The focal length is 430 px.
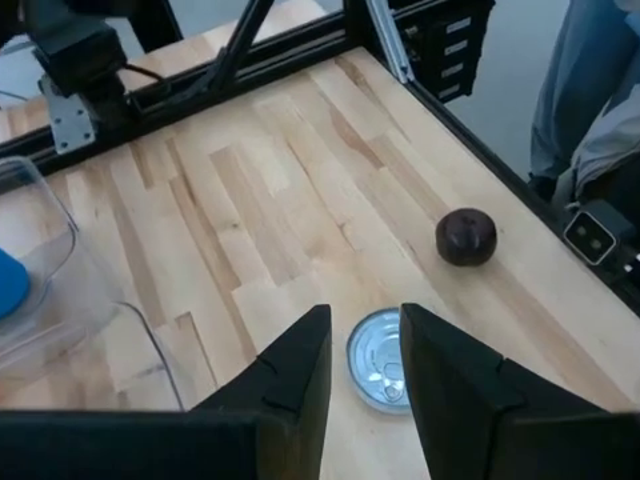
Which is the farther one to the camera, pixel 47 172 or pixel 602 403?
pixel 47 172

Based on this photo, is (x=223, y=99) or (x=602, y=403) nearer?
(x=602, y=403)

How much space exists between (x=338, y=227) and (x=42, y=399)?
0.33 meters

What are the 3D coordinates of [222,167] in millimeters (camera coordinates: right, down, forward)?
(-121, -90, 536)

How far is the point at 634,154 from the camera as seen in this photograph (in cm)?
76.4

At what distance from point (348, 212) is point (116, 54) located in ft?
1.05

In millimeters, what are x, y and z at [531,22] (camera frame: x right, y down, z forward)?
(919, -948, 1854)

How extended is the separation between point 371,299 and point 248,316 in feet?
0.40

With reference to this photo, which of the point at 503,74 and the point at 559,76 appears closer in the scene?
the point at 559,76

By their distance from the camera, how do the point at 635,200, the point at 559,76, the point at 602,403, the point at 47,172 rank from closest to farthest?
1. the point at 602,403
2. the point at 47,172
3. the point at 635,200
4. the point at 559,76

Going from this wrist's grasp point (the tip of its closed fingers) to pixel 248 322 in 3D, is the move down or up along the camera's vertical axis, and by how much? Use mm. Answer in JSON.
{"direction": "down", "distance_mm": 60}

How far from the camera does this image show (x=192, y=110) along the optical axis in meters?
0.59

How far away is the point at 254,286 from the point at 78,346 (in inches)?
7.12

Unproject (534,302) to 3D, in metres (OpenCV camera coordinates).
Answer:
(0.200, 0.058, 0.398)

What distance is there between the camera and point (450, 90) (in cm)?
79.0

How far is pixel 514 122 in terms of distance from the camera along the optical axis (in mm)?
1566

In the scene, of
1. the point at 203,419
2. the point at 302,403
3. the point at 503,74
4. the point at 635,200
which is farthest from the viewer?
the point at 503,74

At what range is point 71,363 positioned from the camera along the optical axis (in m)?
0.41

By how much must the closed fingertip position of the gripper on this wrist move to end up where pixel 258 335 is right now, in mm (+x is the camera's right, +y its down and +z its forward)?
(-71, 71, 303)

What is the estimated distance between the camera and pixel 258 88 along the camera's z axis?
61.2cm

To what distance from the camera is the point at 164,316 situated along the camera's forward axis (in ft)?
1.42

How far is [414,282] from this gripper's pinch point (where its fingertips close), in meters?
0.33

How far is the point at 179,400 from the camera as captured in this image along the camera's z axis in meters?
0.39

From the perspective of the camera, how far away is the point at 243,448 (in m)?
0.04

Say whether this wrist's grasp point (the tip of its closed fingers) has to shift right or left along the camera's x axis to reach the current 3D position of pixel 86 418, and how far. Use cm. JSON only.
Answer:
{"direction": "left", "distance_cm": 3.1}

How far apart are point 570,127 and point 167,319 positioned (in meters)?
1.15

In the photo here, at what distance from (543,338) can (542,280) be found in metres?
0.06
